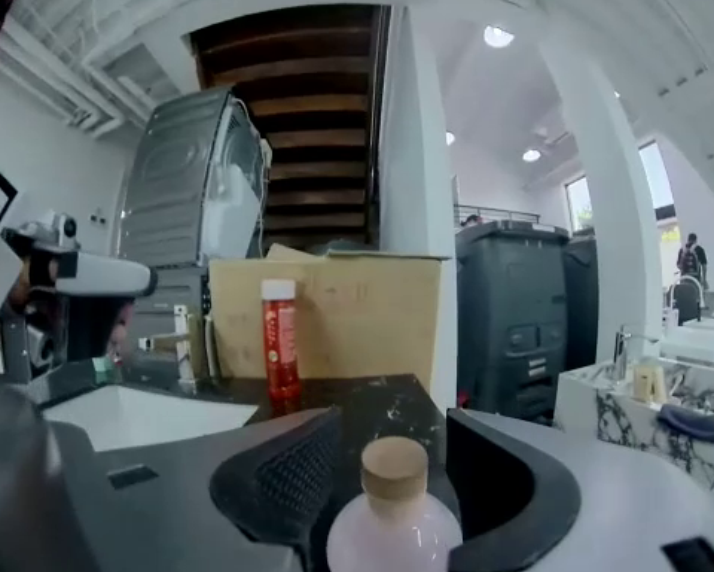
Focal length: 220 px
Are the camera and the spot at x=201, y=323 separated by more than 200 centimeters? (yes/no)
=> no
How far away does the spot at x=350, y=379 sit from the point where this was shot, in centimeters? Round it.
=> It's 46 centimeters away.
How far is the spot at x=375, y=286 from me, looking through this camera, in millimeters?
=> Its depth is about 452 millimeters.
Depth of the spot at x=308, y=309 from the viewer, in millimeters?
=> About 464 millimeters.
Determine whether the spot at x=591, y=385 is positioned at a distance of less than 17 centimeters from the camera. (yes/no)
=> no
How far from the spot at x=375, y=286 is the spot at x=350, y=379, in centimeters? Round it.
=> Best guess: 21 centimeters.
